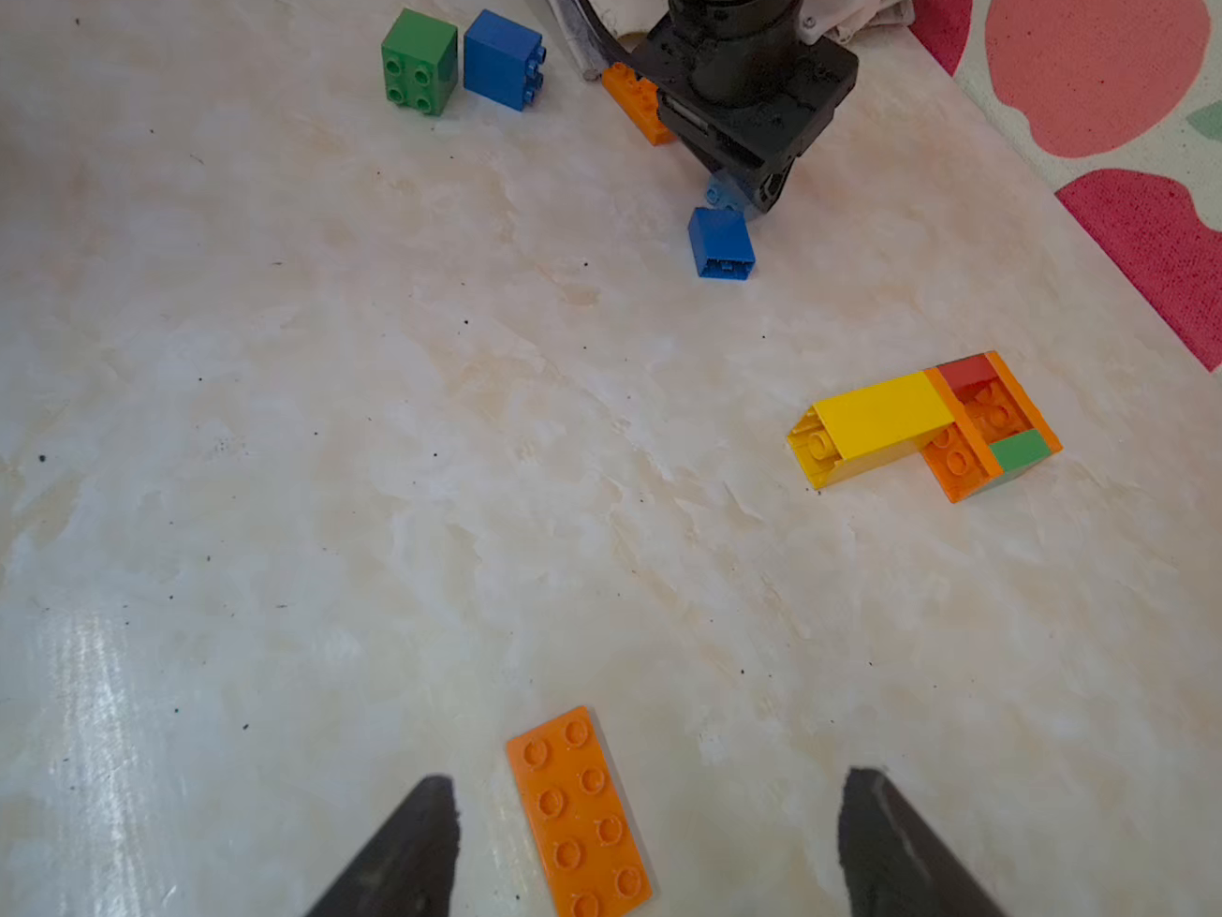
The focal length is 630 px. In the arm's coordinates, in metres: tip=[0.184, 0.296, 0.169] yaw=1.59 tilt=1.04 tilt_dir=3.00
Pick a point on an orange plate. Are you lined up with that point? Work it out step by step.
Orange plate: pixel (580, 825)
Spot straight below the gripper: (534, 847)
Gap right in the image ≈ 0.015 m
Gap up in the image ≈ 0.007 m
Image right, in the arm's axes = (cos(yaw), sin(yaw)) = (cos(1.59), sin(1.59)) = (-0.019, 1.000)
Image up, in the arm's axes = (-sin(yaw), cos(yaw)) = (-1.000, -0.019)
Move = gap right · image right + gap up · image up = 0.015 · (-0.019, 1.000) + 0.007 · (-1.000, -0.019) = (-0.007, 0.015) m
Target = tip + move = (0.184, 0.296) + (-0.007, 0.015) = (0.177, 0.311) m
Distance to move = √((-0.007)² + 0.015²) = 0.017 m
Lined up (within 0.02 m)? 0.017 < 0.02, so yes
